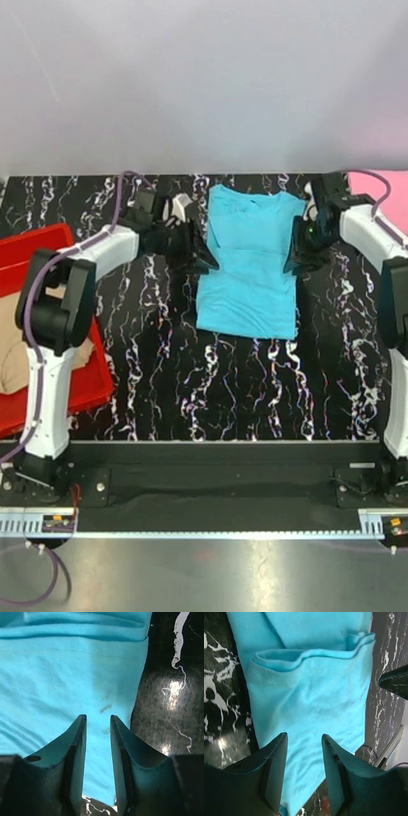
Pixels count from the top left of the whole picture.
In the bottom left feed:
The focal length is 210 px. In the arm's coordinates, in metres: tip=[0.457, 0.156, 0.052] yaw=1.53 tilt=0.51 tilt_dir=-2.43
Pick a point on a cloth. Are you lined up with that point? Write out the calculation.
Cloth: pixel (46, 668)
Where the gripper would land: (110, 699)
Error right in the picture: about -0.054 m
Error up in the picture: about 0.024 m
Picture right, in the arm's axes = (cos(yaw), sin(yaw)) = (cos(1.53), sin(1.53)) = (0.041, 0.999)
Picture up, in the arm's axes = (-sin(yaw), cos(yaw)) = (-0.999, 0.041)
Move = error right * picture right + error up * picture up = -0.054 * (0.041, 0.999) + 0.024 * (-0.999, 0.041) = (-0.026, -0.053) m
Goal = tip + move = (0.457, 0.156) + (-0.026, -0.053) = (0.431, 0.103) m
Length of the move = sqrt((-0.026)^2 + (-0.053)^2) = 0.059 m
Lined up (within 0.02 m)? 0.059 >= 0.02, so no
